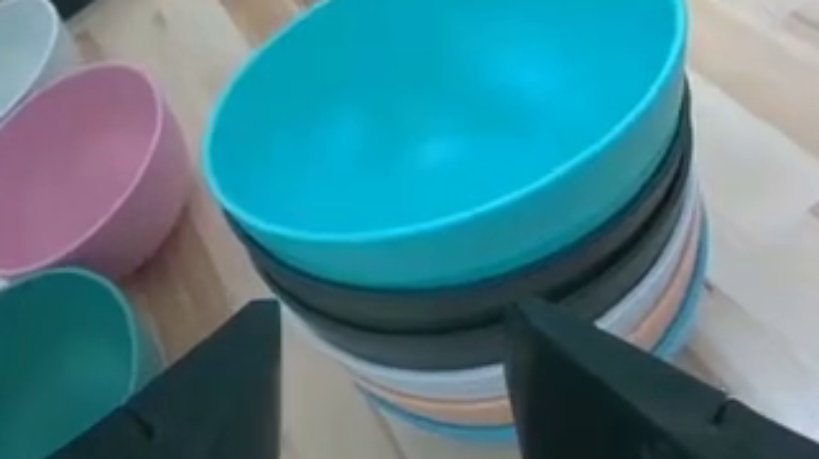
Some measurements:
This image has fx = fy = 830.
**Question:** Holding the black bowl at pixel <450, 307> in place, would the gripper need a rightward shift to come in line with it? Return a boolean.
**Answer:** true

**Question:** Would the fingertips undershoot the cyan-blue bowl at pixel <445, 126> if the gripper advanced 4 inches? Return a boolean.
**Answer:** true

**Question:** Which is it for the black bowl at pixel <450, 307> to reach the cyan-blue bowl at pixel <445, 126>: farther from the camera, or closer to it?
**Answer:** farther

**Question:** In the image, does the black bowl at pixel <450, 307> appear up or down from the cyan-blue bowl at pixel <445, 126>?
**Answer:** down

**Question:** Which side should the gripper move toward to increase its distance from the cyan-blue bowl at pixel <445, 126>?
**Answer:** left

